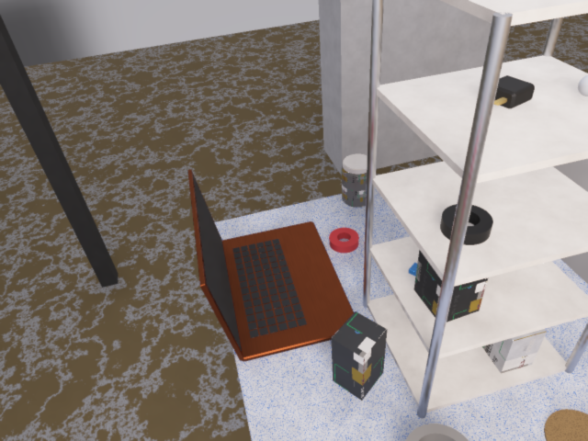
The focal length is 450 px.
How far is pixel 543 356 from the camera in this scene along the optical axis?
0.79 meters

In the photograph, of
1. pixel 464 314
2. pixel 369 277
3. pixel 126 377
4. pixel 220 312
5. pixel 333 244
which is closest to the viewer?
pixel 464 314

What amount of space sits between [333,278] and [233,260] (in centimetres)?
23.3

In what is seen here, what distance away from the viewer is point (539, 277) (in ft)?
2.41

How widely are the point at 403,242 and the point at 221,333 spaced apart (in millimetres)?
1174

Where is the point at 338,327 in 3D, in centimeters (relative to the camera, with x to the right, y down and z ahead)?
(8.5, 20.5, 86.7)

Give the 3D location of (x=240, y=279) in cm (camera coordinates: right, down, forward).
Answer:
(-11.7, 12.9, 98.3)

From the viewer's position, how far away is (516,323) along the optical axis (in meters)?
0.67

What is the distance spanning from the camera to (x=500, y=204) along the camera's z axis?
2.123 ft

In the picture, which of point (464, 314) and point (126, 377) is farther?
point (126, 377)

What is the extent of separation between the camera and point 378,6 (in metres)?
0.56

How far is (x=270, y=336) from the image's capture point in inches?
33.96

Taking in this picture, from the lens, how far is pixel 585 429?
695 mm

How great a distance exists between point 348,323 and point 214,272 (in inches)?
10.13

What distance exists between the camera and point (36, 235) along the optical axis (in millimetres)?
2392

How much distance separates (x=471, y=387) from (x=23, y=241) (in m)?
2.35

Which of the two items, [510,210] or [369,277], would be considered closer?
[510,210]
